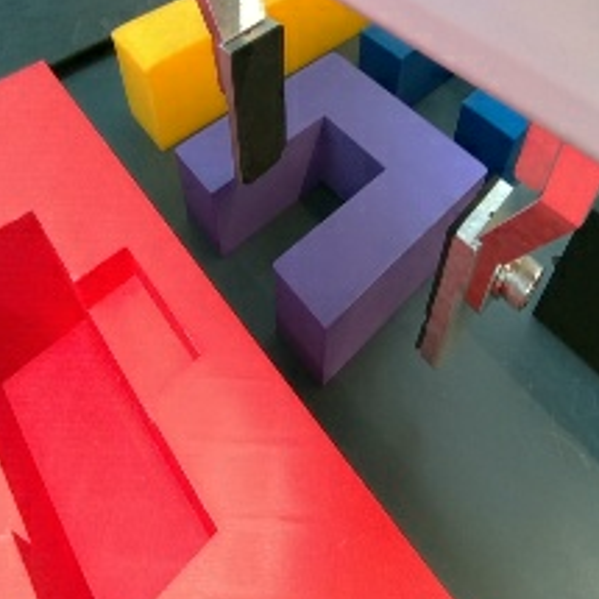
Between point <410, 405> and point <151, 229>, the nearer to the camera turns out to be point <151, 229>.
Between point <399, 268> and point <40, 589>, the lens is nearest to point <40, 589>.
For point <475, 165> versus point <57, 305>, closer to the camera is point <57, 305>.
From the viewpoint of this photo, point <210, 463> is 10.3 cm away.
